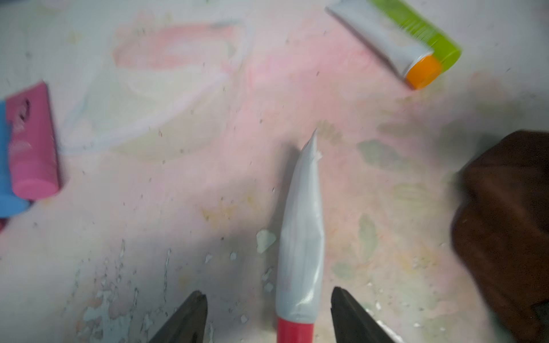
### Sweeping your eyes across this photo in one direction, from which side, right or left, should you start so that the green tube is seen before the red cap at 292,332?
right

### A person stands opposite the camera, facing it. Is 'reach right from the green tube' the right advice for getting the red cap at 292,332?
yes

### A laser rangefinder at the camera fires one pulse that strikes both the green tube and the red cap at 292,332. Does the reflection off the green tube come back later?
yes

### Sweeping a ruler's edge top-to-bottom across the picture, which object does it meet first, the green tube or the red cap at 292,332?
the green tube

